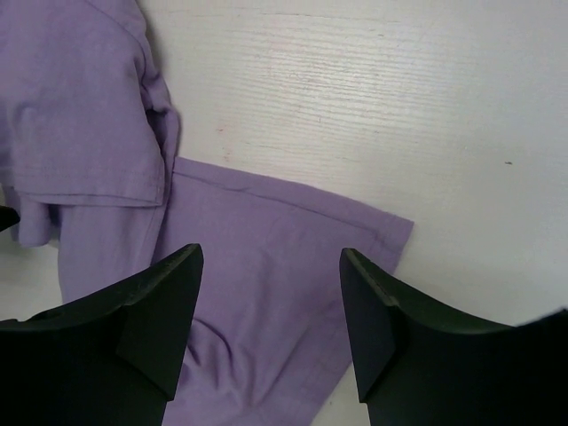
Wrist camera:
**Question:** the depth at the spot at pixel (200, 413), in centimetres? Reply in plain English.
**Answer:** From the lens, the spot at pixel (200, 413) is about 30.1 cm away.

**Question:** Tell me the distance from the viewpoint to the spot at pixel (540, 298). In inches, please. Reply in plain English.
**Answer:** Along the camera's viewing axis, the spot at pixel (540, 298) is 9.0 in out.

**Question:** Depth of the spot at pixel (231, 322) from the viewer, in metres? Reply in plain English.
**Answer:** The spot at pixel (231, 322) lies at roughly 0.285 m from the camera.

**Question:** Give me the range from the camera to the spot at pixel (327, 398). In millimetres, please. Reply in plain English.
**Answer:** The range from the camera to the spot at pixel (327, 398) is 272 mm.

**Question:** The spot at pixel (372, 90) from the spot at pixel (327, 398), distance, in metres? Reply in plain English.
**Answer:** The direct distance between the spot at pixel (372, 90) and the spot at pixel (327, 398) works out to 0.235 m.

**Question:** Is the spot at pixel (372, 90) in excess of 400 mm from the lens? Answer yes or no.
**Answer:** no

